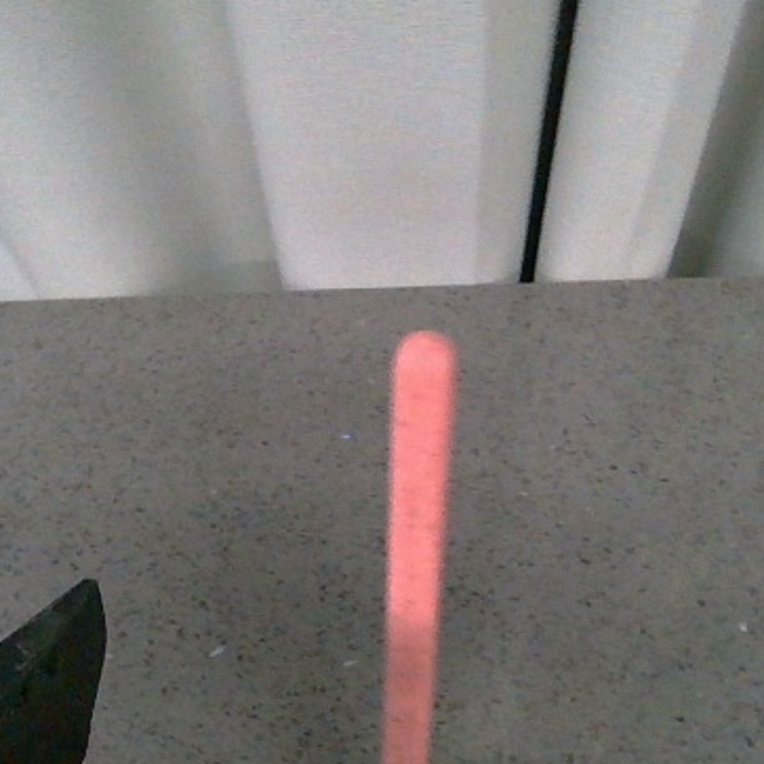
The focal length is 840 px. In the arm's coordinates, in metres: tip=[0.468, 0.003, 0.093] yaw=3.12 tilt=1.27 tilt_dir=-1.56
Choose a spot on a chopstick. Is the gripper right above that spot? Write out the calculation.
Chopstick: at (415, 617)
Going straight down, the gripper lands at: (431, 664)
Gap right in the picture ~ -0.002 m
Gap up in the picture ~ 0.004 m
Picture right, in the arm's axes = (cos(yaw), sin(yaw)) = (cos(3.12), sin(3.12)) = (-1.000, 0.022)
Picture up, in the arm's axes = (-sin(yaw), cos(yaw)) = (-0.022, -1.000)
Move = gap right * picture right + gap up * picture up = -0.002 * (-1.000, 0.022) + 0.004 * (-0.022, -1.000) = (0.002, -0.004) m
Goal = tip + move = (0.468, 0.003) + (0.002, -0.004) = (0.470, -0.001) m
Distance to move = sqrt(0.002**2 + (-0.004)**2) = 0.004 m
Lined up (within 0.02 m)? 0.004 < 0.02, so yes
